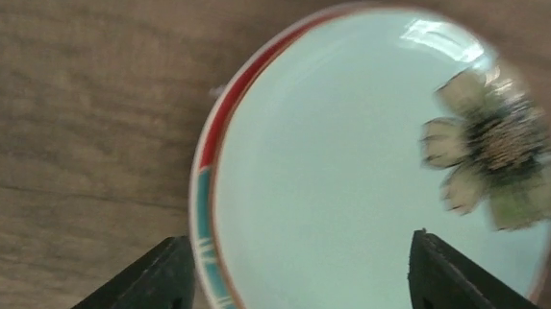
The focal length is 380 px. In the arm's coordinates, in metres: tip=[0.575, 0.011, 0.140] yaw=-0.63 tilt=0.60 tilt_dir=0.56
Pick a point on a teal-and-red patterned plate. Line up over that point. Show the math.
Teal-and-red patterned plate: at (207, 203)
Spot straight below the gripper: (255, 214)
Error right in the picture ≈ -0.023 m
Error up in the picture ≈ 0.006 m
Picture right, in the arm's axes = (cos(yaw), sin(yaw)) = (cos(-0.63), sin(-0.63)) = (0.808, -0.589)
Picture up, in the arm's axes = (-sin(yaw), cos(yaw)) = (0.589, 0.808)
Move = error right * picture right + error up * picture up = -0.023 * (0.808, -0.589) + 0.006 * (0.589, 0.808) = (-0.015, 0.018) m
Goal = tip + move = (0.575, 0.011) + (-0.015, 0.018) = (0.560, 0.029) m
Length of the move = sqrt((-0.015)^2 + 0.018^2) = 0.023 m
Lined up before the move (within 0.02 m)? 0.023 >= 0.02, so no
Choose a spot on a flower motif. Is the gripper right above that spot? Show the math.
Flower motif: at (507, 144)
Spot straight below the gripper: (255, 214)
Error right in the picture ≈ 0.151 m
Error up in the picture ≈ 0.034 m
Picture right, in the arm's axes = (cos(yaw), sin(yaw)) = (cos(-0.63), sin(-0.63)) = (0.808, -0.589)
Picture up, in the arm's axes = (-sin(yaw), cos(yaw)) = (0.589, 0.808)
Move = error right * picture right + error up * picture up = 0.151 * (0.808, -0.589) + 0.034 * (0.589, 0.808) = (0.142, -0.061) m
Goal = tip + move = (0.575, 0.011) + (0.142, -0.061) = (0.717, -0.050) m
Length of the move = sqrt(0.142^2 + (-0.061)^2) = 0.155 m
Lined up (within 0.02 m)? 0.155 >= 0.02, so no
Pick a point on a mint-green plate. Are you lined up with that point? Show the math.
Mint-green plate: at (353, 175)
Spot straight below the gripper: (255, 214)
Error right in the picture ≈ 0.054 m
Error up in the picture ≈ 0.018 m
Picture right, in the arm's axes = (cos(yaw), sin(yaw)) = (cos(-0.63), sin(-0.63)) = (0.808, -0.589)
Picture up, in the arm's axes = (-sin(yaw), cos(yaw)) = (0.589, 0.808)
Move = error right * picture right + error up * picture up = 0.054 * (0.808, -0.589) + 0.018 * (0.589, 0.808) = (0.054, -0.017) m
Goal = tip + move = (0.575, 0.011) + (0.054, -0.017) = (0.629, -0.006) m
Length of the move = sqrt(0.054^2 + (-0.017)^2) = 0.057 m
Lined up (within 0.02 m)? 0.057 >= 0.02, so no
